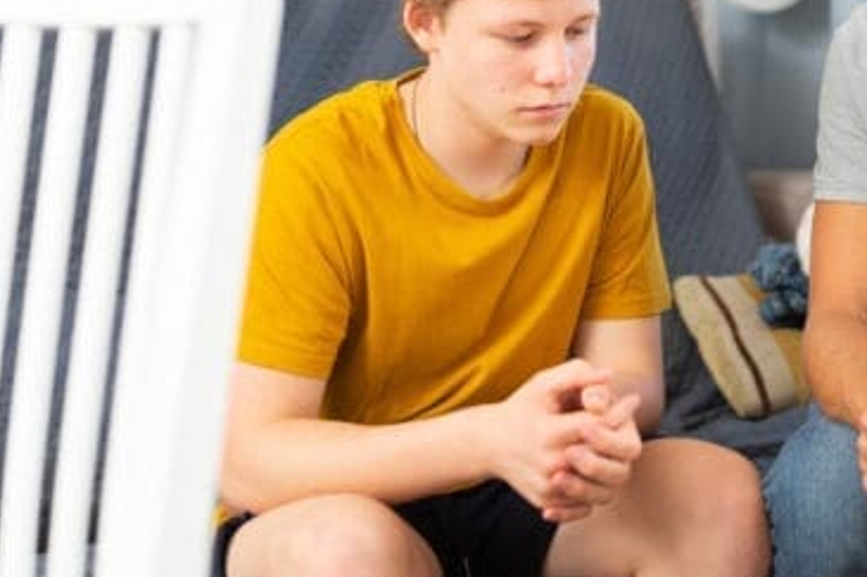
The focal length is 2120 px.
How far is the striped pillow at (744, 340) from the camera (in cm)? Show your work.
Edge pixels: (707, 275), (776, 414)
Real size ≈ 18.3 cm
Apparent size = √((776 - 707)² + (414 - 275)²) = 155 px
Depth = focal length · real size / apparent size = 2120 · 18.3 / 155 = 250.3 cm
